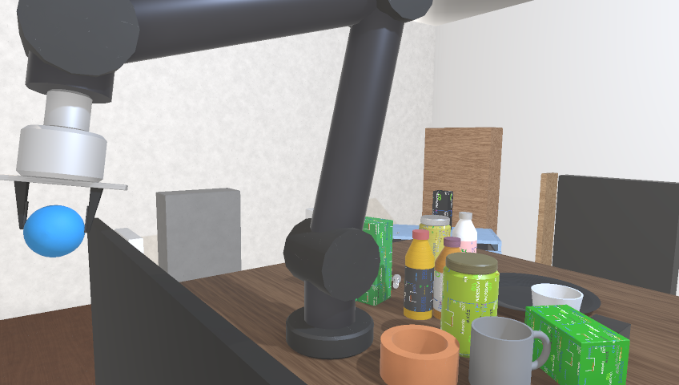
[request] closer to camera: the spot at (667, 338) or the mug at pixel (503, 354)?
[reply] the mug at pixel (503, 354)
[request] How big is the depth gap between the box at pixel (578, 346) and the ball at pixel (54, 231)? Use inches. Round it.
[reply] 4in
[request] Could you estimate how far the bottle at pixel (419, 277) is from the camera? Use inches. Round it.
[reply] 31in
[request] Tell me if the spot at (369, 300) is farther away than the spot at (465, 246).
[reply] no
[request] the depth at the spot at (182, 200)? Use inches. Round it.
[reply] 100in
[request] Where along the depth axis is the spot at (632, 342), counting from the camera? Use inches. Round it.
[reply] 28in
